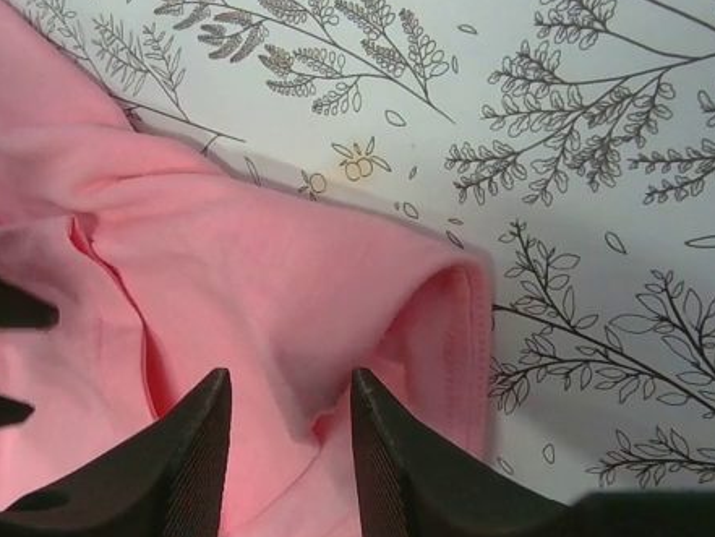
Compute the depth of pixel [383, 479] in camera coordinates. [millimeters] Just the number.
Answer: 94
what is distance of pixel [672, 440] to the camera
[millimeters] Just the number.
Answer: 143
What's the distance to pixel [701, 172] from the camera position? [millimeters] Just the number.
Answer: 131
